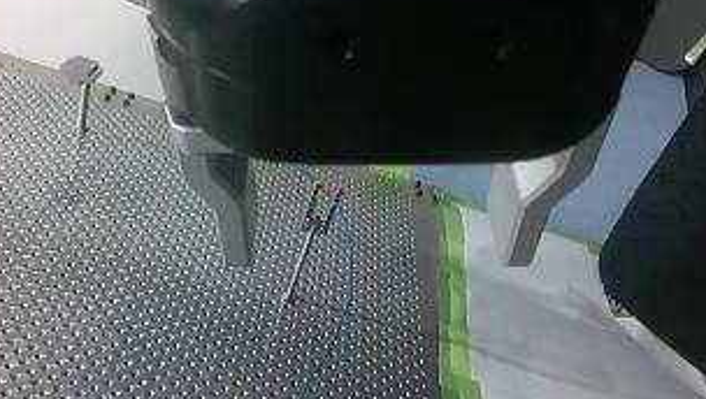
1. What is the depth value of point (263, 323)? Use inches.
31.8 inches
2. What is the depth value of the clip post at pixel (307, 244)? Use inches.
32.2 inches
3. What is the depth value of point (551, 309)? Use inches.
41.5 inches
4. What is the depth value of point (49, 370)? Use inches.
26.0 inches
5. What is the depth value of point (430, 395)? Use inches.
31.6 inches
6. What is the depth value of point (683, 363)? Use inches.
41.5 inches
7. What is the depth value of point (553, 270)? Use inches.
45.3 inches
